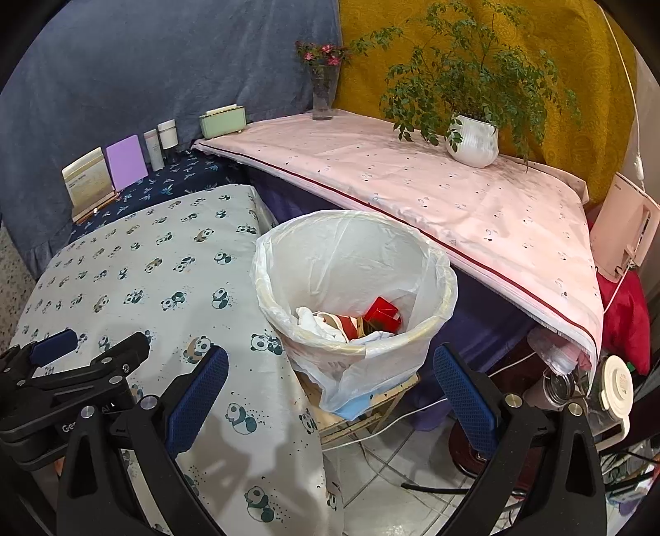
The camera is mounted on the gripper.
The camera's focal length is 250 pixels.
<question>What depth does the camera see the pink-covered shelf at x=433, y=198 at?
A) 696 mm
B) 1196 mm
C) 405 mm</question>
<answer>C</answer>
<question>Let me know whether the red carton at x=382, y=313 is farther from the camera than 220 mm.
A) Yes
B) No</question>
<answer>A</answer>
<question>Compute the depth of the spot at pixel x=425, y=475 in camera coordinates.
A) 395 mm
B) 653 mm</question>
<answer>B</answer>
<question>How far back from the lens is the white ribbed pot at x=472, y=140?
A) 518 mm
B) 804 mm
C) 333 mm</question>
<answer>A</answer>
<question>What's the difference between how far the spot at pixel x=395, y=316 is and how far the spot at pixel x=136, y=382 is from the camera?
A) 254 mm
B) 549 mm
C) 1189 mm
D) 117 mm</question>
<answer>A</answer>
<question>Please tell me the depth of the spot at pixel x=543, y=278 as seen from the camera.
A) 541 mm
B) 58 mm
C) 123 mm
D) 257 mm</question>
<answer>D</answer>
